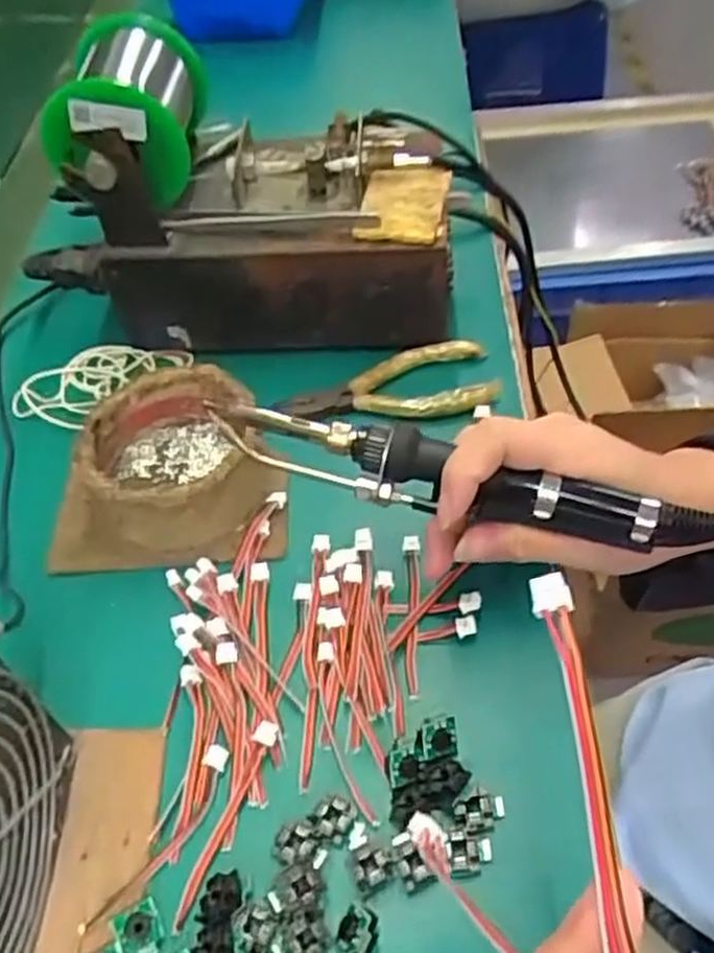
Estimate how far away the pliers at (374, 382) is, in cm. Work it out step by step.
Opposite edges: (276, 406), (500, 383)
Real span across the line of sight: about 12.0 cm
Span in the image = sqrt((500 - 276)^2 + (406 - 383)^2) = 225 px
Focal length: about 800 px
Depth = focal length * real span / span in the image = 800 * 12.0 / 225 = 42.7 cm
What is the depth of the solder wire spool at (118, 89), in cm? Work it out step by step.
Opposite edges: (139, 13), (79, 170)
Real span across the line of sight: about 8.6 cm
Span in the image = sqrt((139 - 79)^2 + (170 - 13)^2) = 168 px
Depth = focal length * real span / span in the image = 800 * 8.6 / 168 = 41.0 cm
